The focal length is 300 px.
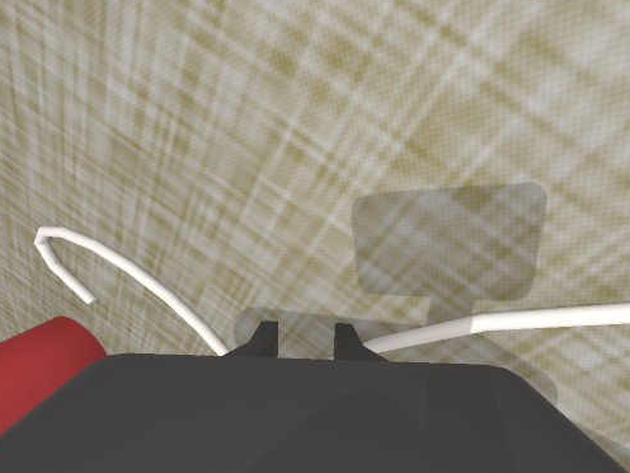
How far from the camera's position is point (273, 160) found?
4.60 inches

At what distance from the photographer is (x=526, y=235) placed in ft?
0.32

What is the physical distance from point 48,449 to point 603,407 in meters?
0.17

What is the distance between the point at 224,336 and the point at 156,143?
10.9 cm

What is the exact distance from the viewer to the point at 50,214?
7.03 inches

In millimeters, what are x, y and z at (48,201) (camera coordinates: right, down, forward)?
(-158, -20, 174)

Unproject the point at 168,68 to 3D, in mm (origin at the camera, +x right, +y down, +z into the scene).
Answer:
(-56, -63, 116)

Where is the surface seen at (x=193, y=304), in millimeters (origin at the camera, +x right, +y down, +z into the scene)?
(-71, 40, 169)

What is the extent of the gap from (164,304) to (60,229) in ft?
0.24

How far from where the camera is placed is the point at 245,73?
10.7 cm

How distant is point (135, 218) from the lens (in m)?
0.15

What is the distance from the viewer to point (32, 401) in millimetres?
180

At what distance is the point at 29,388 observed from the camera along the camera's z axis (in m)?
0.18

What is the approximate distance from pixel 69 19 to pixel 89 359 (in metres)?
0.22

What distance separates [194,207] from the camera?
0.14 meters

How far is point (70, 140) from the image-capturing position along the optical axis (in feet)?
0.48
